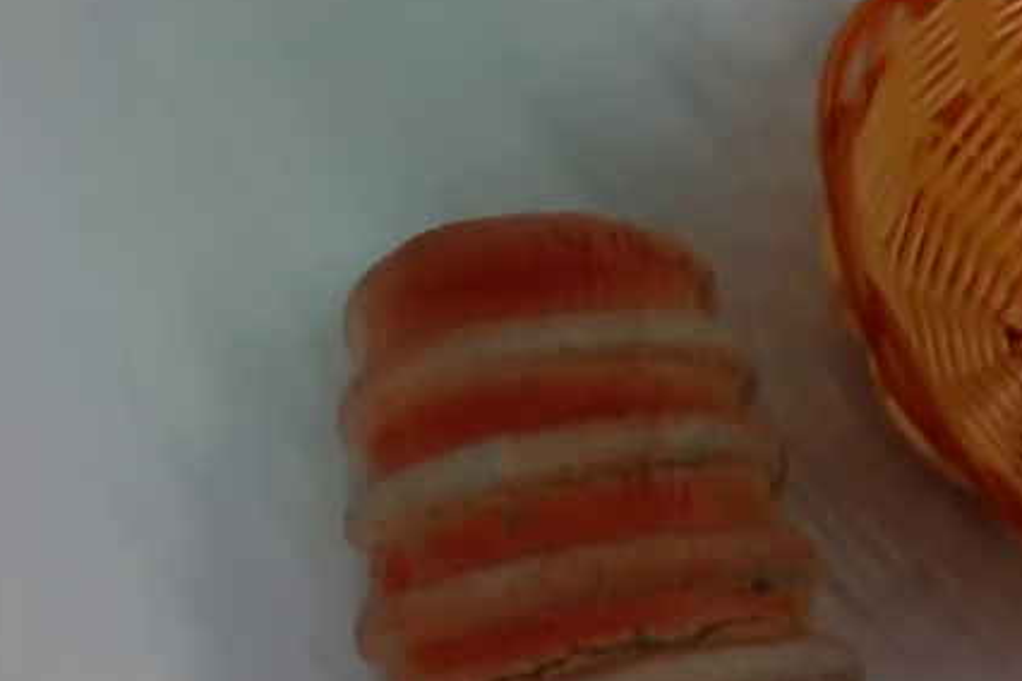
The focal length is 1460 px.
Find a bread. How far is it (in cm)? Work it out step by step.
Location: (576, 523)
Opposite edges: (358, 546), (780, 503)
Span in pixels = sqrt((780 - 358)^2 + (546 - 503)^2) = 424 px
True span ≈ 5.6 cm
Distance = focal length * true span / span in pixels = 1460 * 5.6 / 424 = 19.3 cm
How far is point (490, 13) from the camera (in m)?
0.27
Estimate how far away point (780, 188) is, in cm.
25.9
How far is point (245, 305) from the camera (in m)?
0.23
